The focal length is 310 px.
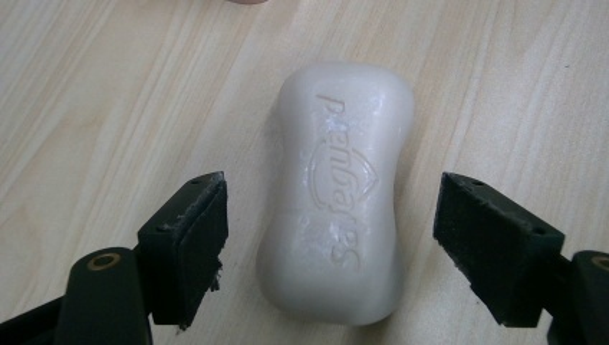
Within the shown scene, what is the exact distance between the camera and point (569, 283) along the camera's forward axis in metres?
0.061

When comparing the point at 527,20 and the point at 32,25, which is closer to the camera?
the point at 527,20

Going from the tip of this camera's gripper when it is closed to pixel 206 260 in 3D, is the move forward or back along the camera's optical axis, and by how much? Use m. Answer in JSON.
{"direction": "back", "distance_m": 0.033}

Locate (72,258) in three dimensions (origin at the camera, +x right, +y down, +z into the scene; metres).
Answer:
(-0.105, 0.038, 0.139)

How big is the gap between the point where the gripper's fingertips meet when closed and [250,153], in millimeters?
46

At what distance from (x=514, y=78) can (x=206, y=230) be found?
140 millimetres

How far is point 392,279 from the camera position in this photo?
0.335 ft

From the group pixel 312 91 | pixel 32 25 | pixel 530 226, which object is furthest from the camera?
pixel 32 25

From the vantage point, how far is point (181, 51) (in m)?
0.152

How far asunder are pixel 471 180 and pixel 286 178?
0.057 m

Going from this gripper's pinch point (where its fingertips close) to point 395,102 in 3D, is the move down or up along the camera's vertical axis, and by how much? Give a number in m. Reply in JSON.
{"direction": "up", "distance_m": 0.032}

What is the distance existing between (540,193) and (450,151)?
0.039 m

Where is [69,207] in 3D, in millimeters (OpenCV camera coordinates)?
(-109, 16, 143)

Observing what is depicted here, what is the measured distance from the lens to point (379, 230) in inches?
3.99

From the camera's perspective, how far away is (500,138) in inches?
5.14

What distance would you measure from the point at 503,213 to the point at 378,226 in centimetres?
3.8

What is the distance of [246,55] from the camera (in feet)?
0.487

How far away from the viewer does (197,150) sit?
0.467 feet

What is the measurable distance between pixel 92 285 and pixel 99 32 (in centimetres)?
15.2

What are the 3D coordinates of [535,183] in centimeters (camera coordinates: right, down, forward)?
(9.4, 0.4, 12.6)

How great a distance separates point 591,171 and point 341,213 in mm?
108

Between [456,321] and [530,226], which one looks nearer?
[530,226]

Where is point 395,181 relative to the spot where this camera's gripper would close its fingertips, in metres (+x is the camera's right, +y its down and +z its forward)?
(0.029, -0.004, 0.018)

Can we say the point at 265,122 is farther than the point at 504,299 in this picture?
Yes

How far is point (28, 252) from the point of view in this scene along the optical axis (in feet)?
0.465

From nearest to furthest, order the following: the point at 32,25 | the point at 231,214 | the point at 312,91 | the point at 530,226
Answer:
the point at 530,226, the point at 312,91, the point at 231,214, the point at 32,25

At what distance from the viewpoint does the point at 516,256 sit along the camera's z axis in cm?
6.7
